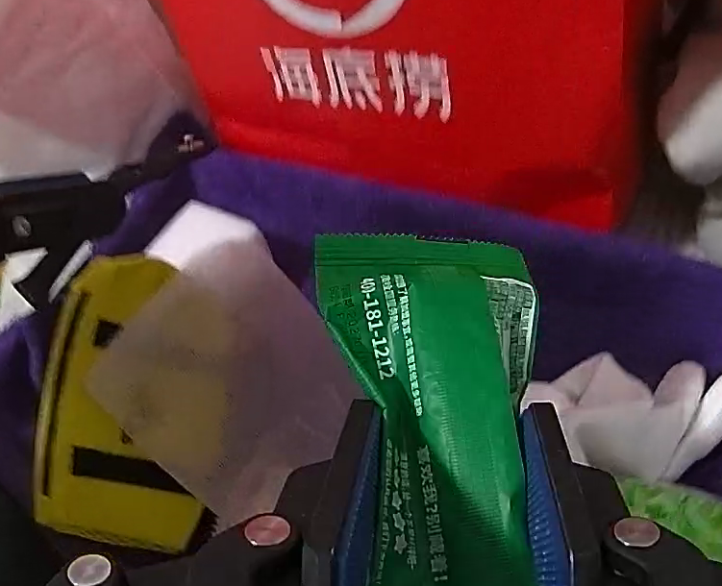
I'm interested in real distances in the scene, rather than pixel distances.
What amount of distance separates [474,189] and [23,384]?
24.0 centimetres

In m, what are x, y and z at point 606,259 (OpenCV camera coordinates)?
(0.098, -0.013, 0.224)

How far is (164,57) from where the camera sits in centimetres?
32.7

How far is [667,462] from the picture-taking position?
16.3 cm

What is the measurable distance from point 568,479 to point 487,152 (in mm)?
170

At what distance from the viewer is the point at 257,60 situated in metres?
0.262

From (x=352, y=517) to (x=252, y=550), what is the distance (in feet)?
0.054

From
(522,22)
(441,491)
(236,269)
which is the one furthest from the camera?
(236,269)

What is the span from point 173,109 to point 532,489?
317 mm

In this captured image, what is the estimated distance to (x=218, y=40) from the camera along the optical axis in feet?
0.875

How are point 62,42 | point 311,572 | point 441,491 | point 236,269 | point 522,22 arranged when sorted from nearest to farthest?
point 311,572 < point 441,491 < point 522,22 < point 236,269 < point 62,42

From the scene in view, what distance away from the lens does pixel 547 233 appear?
235 mm

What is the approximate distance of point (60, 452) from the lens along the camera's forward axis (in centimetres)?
18.8

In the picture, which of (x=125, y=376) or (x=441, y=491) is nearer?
(x=441, y=491)

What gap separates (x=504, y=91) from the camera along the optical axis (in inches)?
8.17

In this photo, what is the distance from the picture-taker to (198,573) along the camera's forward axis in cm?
7.1

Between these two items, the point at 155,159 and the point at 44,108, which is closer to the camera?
the point at 155,159

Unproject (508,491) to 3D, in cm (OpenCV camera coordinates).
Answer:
(2.6, 3.6, 10.1)

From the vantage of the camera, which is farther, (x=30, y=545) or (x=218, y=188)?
(x=218, y=188)

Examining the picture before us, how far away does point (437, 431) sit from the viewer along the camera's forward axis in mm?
111

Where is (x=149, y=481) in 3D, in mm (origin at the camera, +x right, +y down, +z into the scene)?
(-80, 69, 202)

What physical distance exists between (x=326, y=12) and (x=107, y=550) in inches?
8.78

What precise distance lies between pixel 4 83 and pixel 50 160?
60mm
